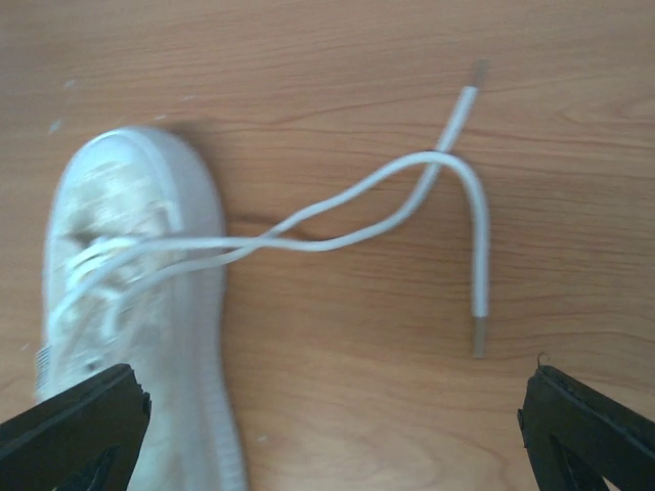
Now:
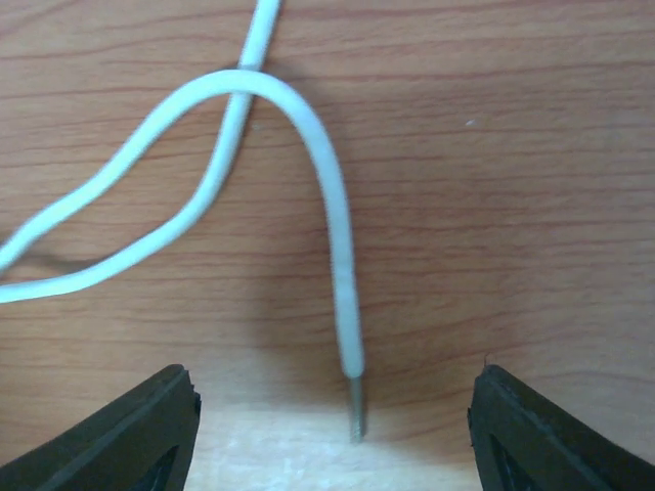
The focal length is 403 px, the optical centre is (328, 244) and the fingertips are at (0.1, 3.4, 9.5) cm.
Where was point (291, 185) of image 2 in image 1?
[453, 213]
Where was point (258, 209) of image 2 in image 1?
[432, 223]
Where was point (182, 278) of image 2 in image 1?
[383, 254]
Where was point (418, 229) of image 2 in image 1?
[524, 244]
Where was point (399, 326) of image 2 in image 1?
[508, 294]
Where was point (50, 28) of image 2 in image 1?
[325, 118]
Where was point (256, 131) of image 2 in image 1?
[439, 183]
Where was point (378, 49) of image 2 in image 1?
[511, 154]
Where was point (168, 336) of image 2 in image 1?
[367, 285]
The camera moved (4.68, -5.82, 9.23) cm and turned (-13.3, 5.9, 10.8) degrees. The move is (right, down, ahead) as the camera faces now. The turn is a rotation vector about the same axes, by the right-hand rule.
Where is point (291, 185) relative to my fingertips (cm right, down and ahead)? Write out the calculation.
Same point in image 1: (453, 213)
Lens distortion: small
With the camera's turn undone = (453, 213) rotated by (13.3, -5.9, -10.8) degrees = (397, 98)
Shift in x = 397 - 291 = 106 px
Pixels from centre = 397 - 328 = 69 px
Depth = (focal length * move right - pixels from centre * move ahead) / shift = (403 * 4.68 - 69 * 9.23) / 106 = (1886.04 - 636.87) / 106 = 1249.17 / 106 = 11.8 cm
Right of the camera = (x - centre x) * depth / focal length = (291 - 328) * 11.8 / 403 = -1.1 cm
Down from the camera = (y - centre y) * depth / focal length = (185 - 244) * 11.8 / 403 = -1.7 cm
Offset = (right, down, depth) - fingertips = (-1.1, -1.7, 11.8) - (0.1, 3.4, 9.5) = (-1.2, -5.1, 2.3) cm
If I closed now, would that point be between the fingertips? no
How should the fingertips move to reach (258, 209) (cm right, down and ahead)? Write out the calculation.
Same point in image 1: (432, 223)
Lens distortion: small
With the camera's turn undone = (432, 223) rotated by (13.3, -5.9, -10.8) degrees = (378, 112)
Shift in x = 378 - 258 = 120 px
Pixels from centre = 378 - 328 = 50 px
Depth = (focal length * move right - pixels from centre * move ahead) / shift = (403 * 4.68 - 50 * 9.23) / 120 = (1886.04 - 461.5) / 120 = 1424.54 / 120 = 11.9 cm
Right of the camera = (x - centre x) * depth / focal length = (258 - 328) * 11.9 / 403 = -2.1 cm
Down from the camera = (y - centre y) * depth / focal length = (209 - 244) * 11.9 / 403 = -1.0 cm
Offset = (right, down, depth) - fingertips = (-2.1, -1.0, 11.9) - (0.1, 3.4, 9.5) = (-2.2, -4.4, 2.4) cm
If I closed now, would that point be between the fingertips? no
